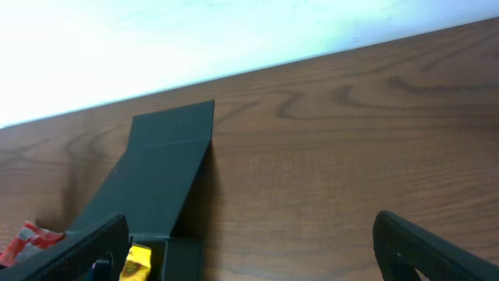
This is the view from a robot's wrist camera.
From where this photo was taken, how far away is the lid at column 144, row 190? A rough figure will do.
approximately 40 cm

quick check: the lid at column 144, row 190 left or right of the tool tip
left

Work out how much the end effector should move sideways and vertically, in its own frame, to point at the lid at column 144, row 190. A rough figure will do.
17 cm to the left and 17 cm down

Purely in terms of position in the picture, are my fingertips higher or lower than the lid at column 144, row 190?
lower

